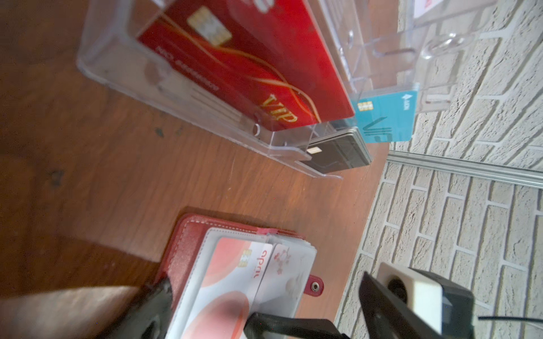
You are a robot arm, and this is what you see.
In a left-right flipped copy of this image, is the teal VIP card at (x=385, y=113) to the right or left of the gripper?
left

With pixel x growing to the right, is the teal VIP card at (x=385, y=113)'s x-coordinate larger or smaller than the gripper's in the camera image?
larger

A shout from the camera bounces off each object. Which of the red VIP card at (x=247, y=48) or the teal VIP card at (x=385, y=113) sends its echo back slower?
the teal VIP card

